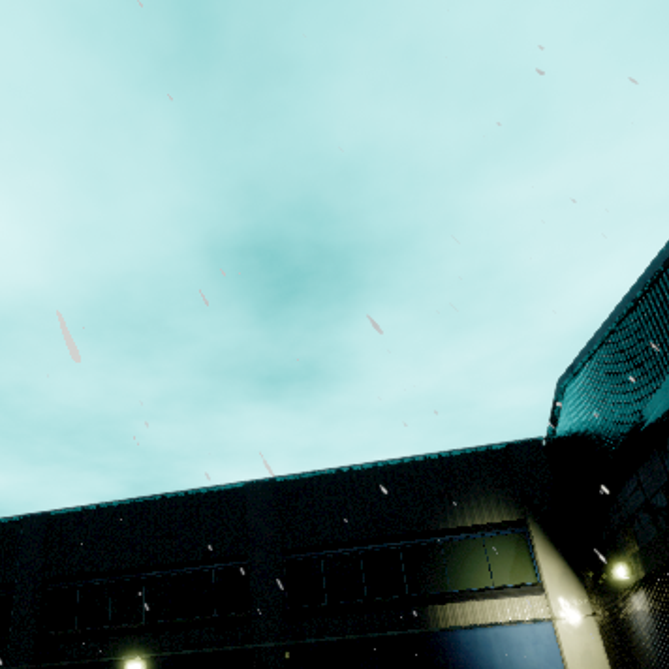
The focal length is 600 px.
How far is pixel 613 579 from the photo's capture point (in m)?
14.5

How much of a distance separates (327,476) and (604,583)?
786 cm

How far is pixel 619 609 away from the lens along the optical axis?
1432 centimetres

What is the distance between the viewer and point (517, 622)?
50.4ft

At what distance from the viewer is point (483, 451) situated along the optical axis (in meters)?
18.4

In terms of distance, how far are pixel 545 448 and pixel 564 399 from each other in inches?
96.1

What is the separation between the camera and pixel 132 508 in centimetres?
1873

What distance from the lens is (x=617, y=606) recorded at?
14409 mm

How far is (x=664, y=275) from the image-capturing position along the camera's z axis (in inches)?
422

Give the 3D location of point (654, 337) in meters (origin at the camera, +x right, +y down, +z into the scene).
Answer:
(5.35, 0.20, 11.24)

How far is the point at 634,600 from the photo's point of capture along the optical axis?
43.8 feet

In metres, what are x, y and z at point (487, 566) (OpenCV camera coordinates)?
(4.22, 6.55, 16.60)

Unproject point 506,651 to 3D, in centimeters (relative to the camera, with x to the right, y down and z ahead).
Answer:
(446, 830, 1522)

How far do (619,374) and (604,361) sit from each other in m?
0.74

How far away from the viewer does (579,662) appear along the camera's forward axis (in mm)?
14746
